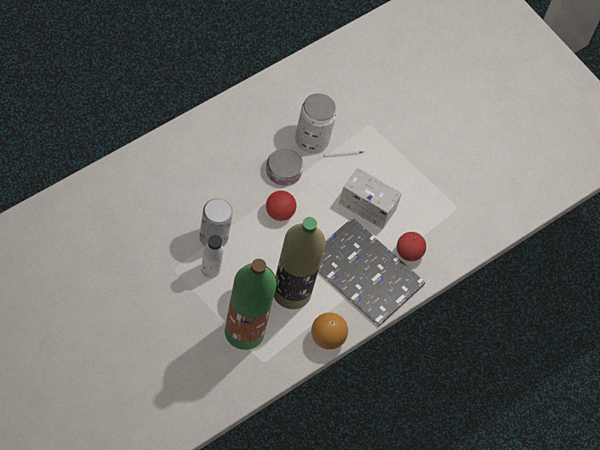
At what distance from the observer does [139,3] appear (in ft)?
16.233

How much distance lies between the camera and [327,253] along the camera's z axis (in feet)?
12.100

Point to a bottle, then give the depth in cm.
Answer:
(212, 257), 355.4 cm

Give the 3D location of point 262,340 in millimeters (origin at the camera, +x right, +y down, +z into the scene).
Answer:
(-83, 253, 3573)

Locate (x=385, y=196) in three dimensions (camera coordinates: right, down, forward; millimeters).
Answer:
(193, -64, 3706)

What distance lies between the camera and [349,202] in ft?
12.282

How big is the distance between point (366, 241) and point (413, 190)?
0.190 m

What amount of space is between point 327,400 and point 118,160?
1.007 m

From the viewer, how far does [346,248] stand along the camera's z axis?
3.700m

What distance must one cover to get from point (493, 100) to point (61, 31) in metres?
1.504

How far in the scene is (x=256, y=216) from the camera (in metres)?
3.728

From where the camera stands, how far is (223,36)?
16.162 feet

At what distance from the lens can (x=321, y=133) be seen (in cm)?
375.1

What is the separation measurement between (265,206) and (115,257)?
1.182ft

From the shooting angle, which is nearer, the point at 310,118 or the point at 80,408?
the point at 80,408

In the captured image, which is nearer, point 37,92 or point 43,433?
point 43,433

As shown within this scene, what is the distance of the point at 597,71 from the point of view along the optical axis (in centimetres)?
503.6

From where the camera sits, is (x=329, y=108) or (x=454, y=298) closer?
(x=329, y=108)

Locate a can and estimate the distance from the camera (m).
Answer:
[284,166], 3.761 m
